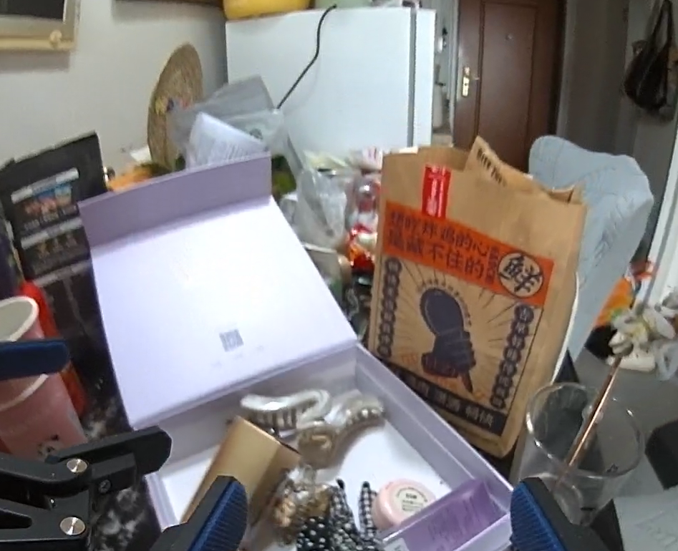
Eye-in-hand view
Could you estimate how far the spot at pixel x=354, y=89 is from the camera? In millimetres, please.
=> About 998 millimeters.
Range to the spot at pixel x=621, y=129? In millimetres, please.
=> About 2295 millimeters.
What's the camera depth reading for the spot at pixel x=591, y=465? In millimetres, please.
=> About 265 millimeters.
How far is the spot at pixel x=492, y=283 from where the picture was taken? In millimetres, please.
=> About 302 millimeters.
